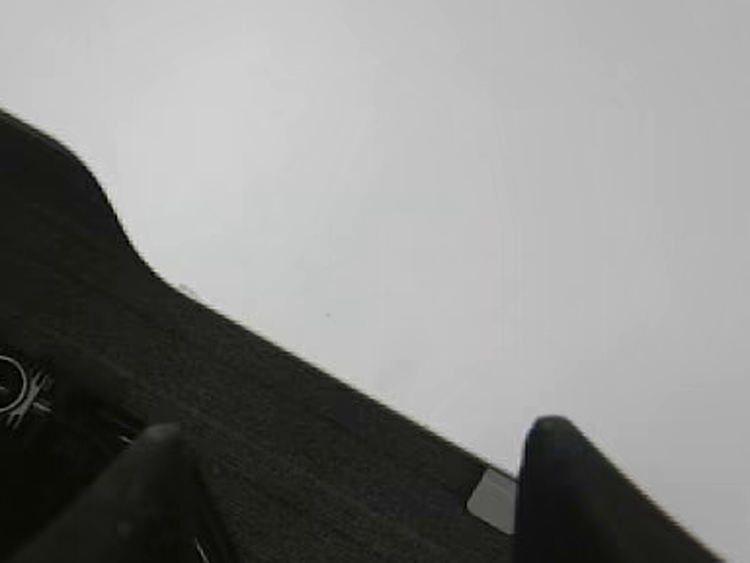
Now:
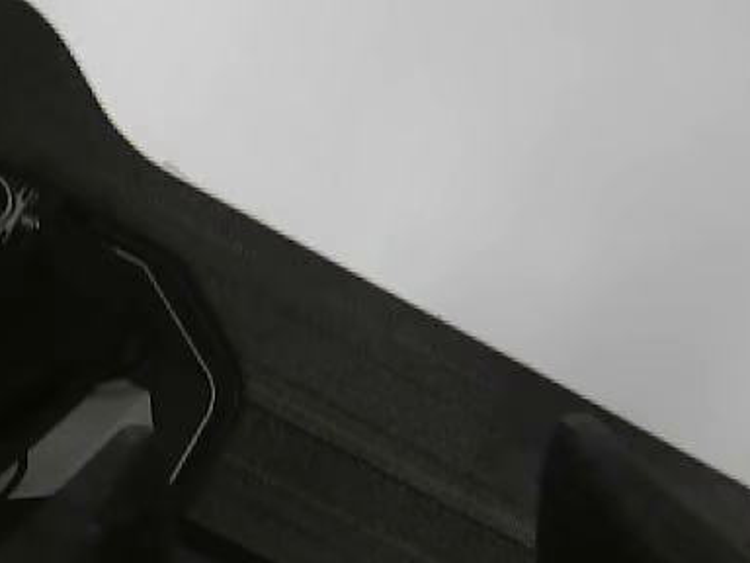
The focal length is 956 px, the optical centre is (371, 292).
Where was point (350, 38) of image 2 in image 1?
[350, 176]
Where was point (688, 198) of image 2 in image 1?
[656, 315]
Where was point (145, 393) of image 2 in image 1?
out of view
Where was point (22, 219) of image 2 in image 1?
[34, 404]
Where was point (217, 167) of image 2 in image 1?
[230, 285]
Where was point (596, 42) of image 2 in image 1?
[565, 180]
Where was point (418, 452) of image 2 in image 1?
out of view
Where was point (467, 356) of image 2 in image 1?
[472, 553]
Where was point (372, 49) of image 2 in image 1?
[368, 186]
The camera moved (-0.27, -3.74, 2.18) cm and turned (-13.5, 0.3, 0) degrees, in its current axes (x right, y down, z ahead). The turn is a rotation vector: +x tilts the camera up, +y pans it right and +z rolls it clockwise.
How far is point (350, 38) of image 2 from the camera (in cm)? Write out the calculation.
Match in image 1: (350, 176)
Lens distortion: small
With the camera's turn undone = (350, 176) rotated by (13.5, -0.3, 0) degrees = (344, -64)
Shift in y = -64 - 38 = -102 px
Pixels from centre = -64 - 292 = -356 px
Depth = (focal length * move down - pixels from centre * move ahead) / shift = (956 * (-3.74) - (-356) * 2.18) / (-102) = (-3575.44 - (-776.08)) / (-102) = -2799.36 / (-102) = 27.4 cm
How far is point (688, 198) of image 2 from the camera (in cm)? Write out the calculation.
Match in image 1: (656, 315)
Lens distortion: small
With the camera's turn undone = (656, 315) rotated by (13.5, -0.3, 0) degrees = (657, 87)
Shift in y = 87 - 198 = -111 px
Pixels from centre = 87 - 292 = -205 px
Depth = (focal length * move down - pixels from centre * move ahead) / shift = (956 * (-3.74) - (-205) * 2.18) / (-111) = (-3575.44 - (-446.9)) / (-111) = -3128.54 / (-111) = 28.2 cm
